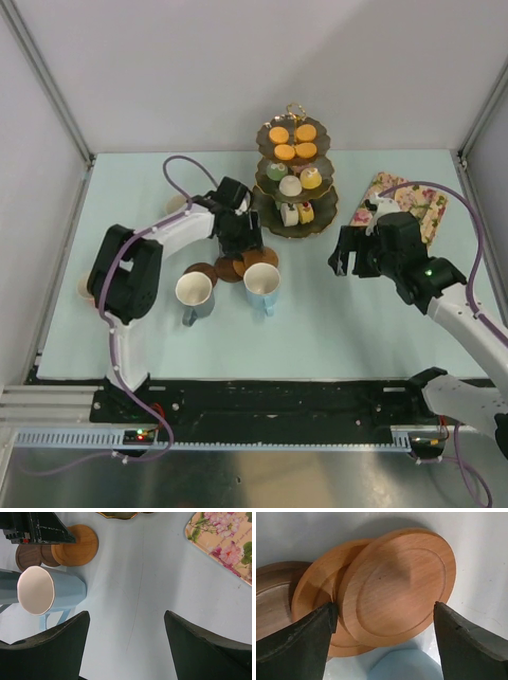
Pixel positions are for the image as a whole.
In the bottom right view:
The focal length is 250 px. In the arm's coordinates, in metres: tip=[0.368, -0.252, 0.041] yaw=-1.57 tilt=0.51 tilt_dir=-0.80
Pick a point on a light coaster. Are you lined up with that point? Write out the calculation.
Light coaster: pixel (395, 577)
Where the gripper would land: (376, 598)
Gap right in the picture ≈ 0.014 m
Gap up in the picture ≈ 0.012 m
Picture right, in the arm's axes = (cos(yaw), sin(yaw)) = (cos(-1.57), sin(-1.57)) = (0.001, -1.000)
Picture up, in the arm's axes = (-sin(yaw), cos(yaw)) = (1.000, 0.001)
Move = gap right × picture right + gap up × picture up = 0.014 × (0.001, -1.000) + 0.012 × (1.000, 0.001) = (0.012, -0.014) m
New position = tip + move = (0.368, -0.252) + (0.012, -0.014) = (0.380, -0.266) m
Distance to move = √(0.012² + (-0.014)²) = 0.018 m
Lined up (within 0.02 m)? 0.018 < 0.02, so yes
